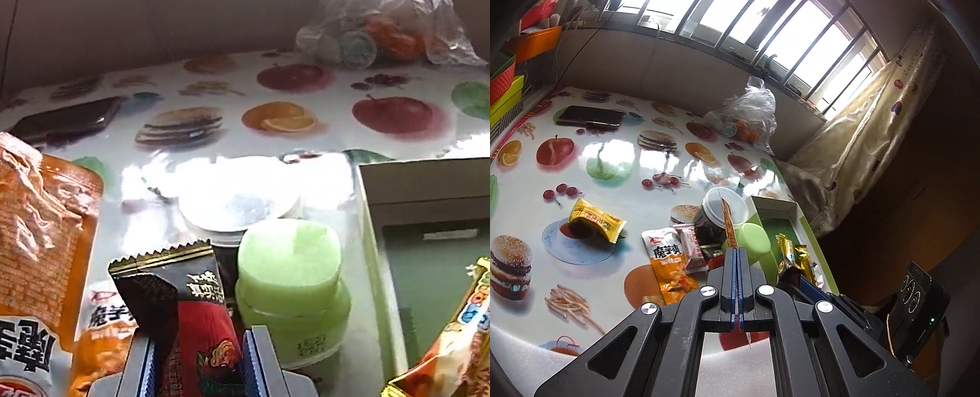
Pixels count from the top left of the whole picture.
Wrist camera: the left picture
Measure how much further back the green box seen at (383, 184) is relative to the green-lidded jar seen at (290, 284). 4.3 in
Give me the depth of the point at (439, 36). 17.2 in
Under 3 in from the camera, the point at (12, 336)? No
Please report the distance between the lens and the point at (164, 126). 18.3 in
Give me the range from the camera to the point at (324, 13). 19.9 in
